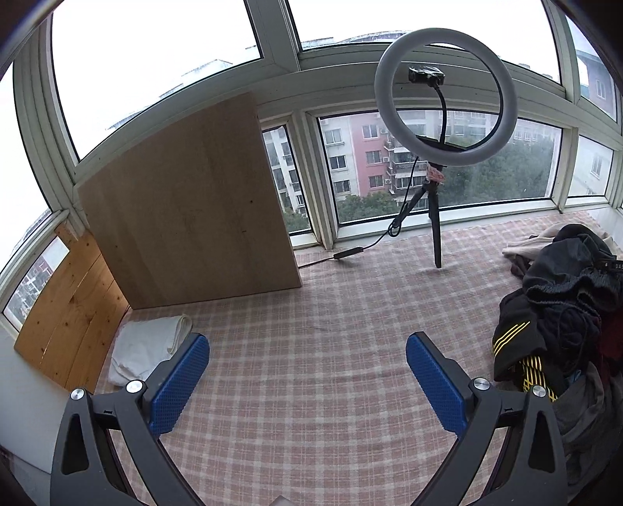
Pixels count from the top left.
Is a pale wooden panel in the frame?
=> yep
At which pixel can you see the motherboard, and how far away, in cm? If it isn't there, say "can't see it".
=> can't see it
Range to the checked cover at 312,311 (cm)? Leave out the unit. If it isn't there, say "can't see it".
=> 45.6
